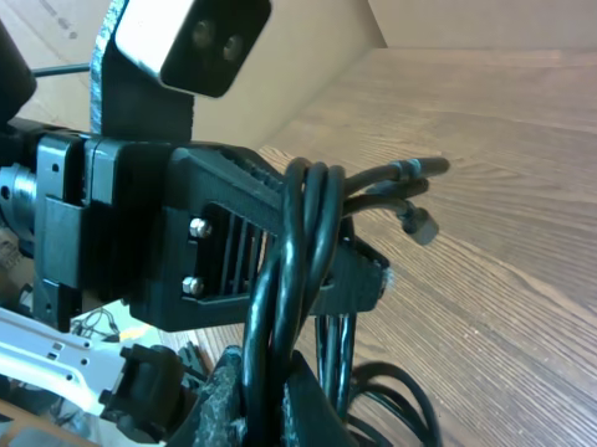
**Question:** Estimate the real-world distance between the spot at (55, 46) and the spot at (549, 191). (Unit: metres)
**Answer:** 0.893 m

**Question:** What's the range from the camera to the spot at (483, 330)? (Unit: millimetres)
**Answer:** 427 mm

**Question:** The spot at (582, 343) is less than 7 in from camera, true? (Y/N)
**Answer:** N

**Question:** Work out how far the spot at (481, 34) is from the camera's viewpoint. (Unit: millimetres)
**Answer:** 759 mm

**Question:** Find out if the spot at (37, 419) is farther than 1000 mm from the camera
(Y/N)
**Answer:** Y

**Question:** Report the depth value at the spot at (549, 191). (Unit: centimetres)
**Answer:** 49.6 cm

